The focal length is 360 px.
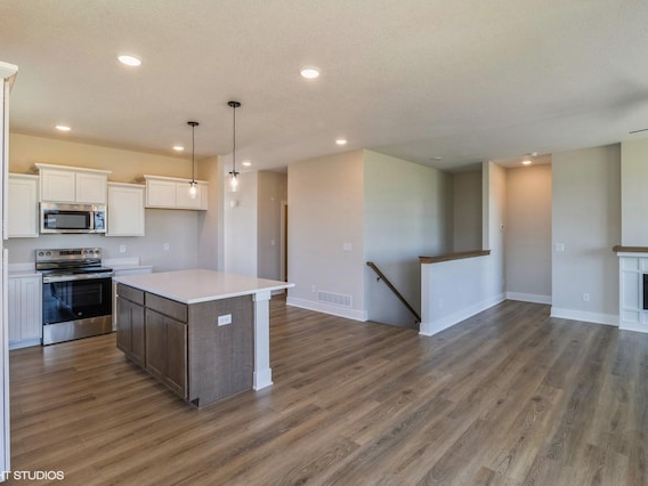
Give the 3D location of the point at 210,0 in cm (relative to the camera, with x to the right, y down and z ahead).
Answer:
(-64, -137, 205)

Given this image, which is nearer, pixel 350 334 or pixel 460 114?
pixel 460 114

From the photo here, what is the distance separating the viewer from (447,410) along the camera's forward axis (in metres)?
2.88

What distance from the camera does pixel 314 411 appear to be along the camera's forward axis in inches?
113

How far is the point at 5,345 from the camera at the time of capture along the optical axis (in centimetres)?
211

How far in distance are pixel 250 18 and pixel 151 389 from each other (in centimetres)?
313

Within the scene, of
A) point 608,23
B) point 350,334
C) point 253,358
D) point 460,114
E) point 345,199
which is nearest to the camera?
point 608,23

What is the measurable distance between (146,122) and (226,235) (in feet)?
14.5

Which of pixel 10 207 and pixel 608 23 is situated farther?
pixel 10 207

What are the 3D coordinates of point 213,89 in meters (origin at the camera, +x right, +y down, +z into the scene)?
(-1.01, -1.41, 3.31)

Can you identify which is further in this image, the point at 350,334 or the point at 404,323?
the point at 404,323

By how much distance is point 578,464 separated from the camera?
218 cm

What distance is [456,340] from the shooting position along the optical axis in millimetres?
4688

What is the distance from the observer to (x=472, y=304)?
6091 millimetres

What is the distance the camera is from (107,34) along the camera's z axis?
2.42 meters

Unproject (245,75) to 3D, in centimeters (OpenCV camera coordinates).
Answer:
(-65, -140, 301)

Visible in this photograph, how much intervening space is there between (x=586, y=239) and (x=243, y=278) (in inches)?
213

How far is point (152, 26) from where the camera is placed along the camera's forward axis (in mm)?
2322

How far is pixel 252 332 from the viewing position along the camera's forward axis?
330cm

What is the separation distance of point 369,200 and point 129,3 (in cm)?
421

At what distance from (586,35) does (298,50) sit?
196cm

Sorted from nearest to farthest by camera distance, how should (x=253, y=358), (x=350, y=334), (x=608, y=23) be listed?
1. (x=608, y=23)
2. (x=253, y=358)
3. (x=350, y=334)

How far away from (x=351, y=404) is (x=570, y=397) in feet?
6.31
